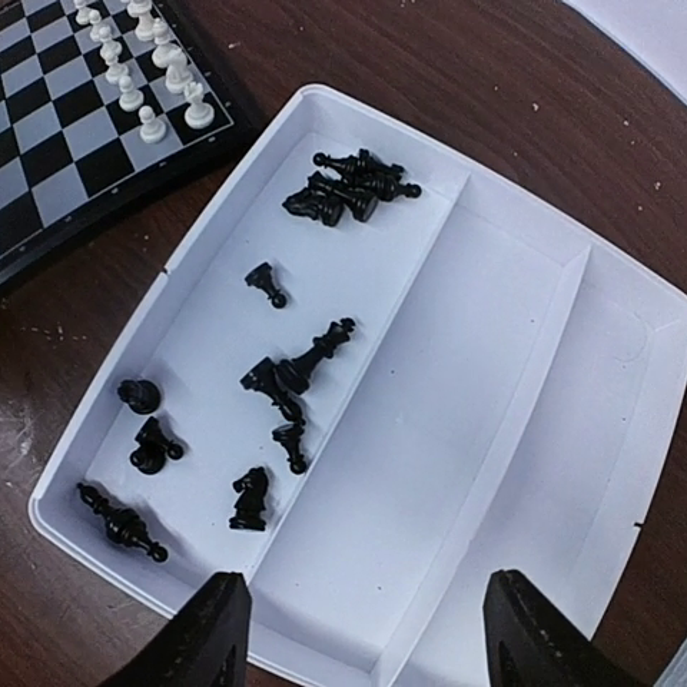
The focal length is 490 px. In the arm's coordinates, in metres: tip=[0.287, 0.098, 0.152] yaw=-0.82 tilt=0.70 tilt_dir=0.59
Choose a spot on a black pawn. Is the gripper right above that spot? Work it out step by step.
Black pawn: pixel (292, 371)
Spot straight below the gripper: (328, 529)
Offset right in the image ≈ -0.018 m
Offset up in the image ≈ 0.077 m
Image right, in the arm's axes = (cos(yaw), sin(yaw)) = (cos(-0.82), sin(-0.82)) = (0.682, -0.731)
Image up, in the arm's axes = (-sin(yaw), cos(yaw)) = (0.731, 0.682)
Move = offset right × image right + offset up × image up = -0.018 × (0.682, -0.731) + 0.077 × (0.731, 0.682) = (0.044, 0.066) m
Target = tip + move = (0.287, 0.098) + (0.044, 0.066) = (0.331, 0.164) m
Length of the move = √(0.044² + 0.066²) = 0.079 m
Lined up (within 0.02 m)? 0.079 ≥ 0.02, so no
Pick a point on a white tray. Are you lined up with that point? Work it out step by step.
White tray: pixel (493, 411)
Spot straight below the gripper: (328, 529)
Offset right in the image ≈ 0.089 m
Offset up in the image ≈ 0.058 m
Image right, in the arm's axes = (cos(yaw), sin(yaw)) = (cos(-0.82), sin(-0.82)) = (0.682, -0.731)
Image up, in the arm's axes = (-sin(yaw), cos(yaw)) = (0.731, 0.682)
Move = offset right × image right + offset up × image up = 0.089 × (0.682, -0.731) + 0.058 × (0.731, 0.682) = (0.103, -0.026) m
Target = tip + move = (0.287, 0.098) + (0.103, -0.026) = (0.390, 0.072) m
Length of the move = √(0.103² + (-0.026)²) = 0.106 m
Lined up (within 0.02 m)? 0.106 ≥ 0.02, so no
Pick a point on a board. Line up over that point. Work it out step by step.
Board: pixel (16, 142)
Spot straight below the gripper: (328, 529)
Offset right in the image ≈ -0.209 m
Offset up in the image ≈ 0.221 m
Image right, in the arm's axes = (cos(yaw), sin(yaw)) = (cos(-0.82), sin(-0.82)) = (0.682, -0.731)
Image up, in the arm's axes = (-sin(yaw), cos(yaw)) = (0.731, 0.682)
Move = offset right × image right + offset up × image up = -0.209 × (0.682, -0.731) + 0.221 × (0.731, 0.682) = (0.019, 0.304) m
Target = tip + move = (0.287, 0.098) + (0.019, 0.304) = (0.306, 0.402) m
Length of the move = √(0.019² + 0.304²) = 0.305 m
Already lined up (within 0.02 m)? 0.305 ≥ 0.02, so no
